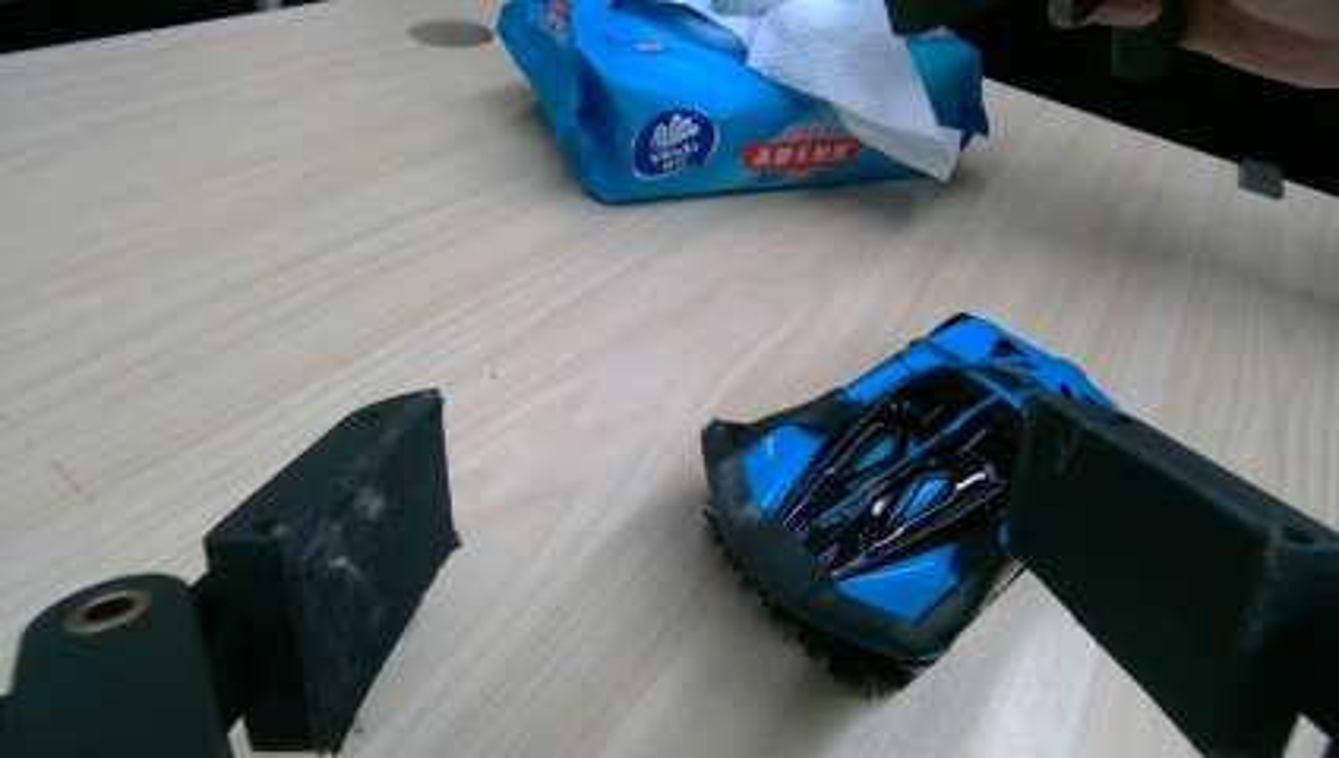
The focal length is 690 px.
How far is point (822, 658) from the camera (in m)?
0.16
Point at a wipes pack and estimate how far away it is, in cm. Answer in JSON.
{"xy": [705, 102], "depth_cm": 26.7}
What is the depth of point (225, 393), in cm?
19.2
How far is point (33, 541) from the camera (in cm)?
15.5
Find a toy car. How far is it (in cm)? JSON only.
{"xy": [854, 513], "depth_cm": 15.4}
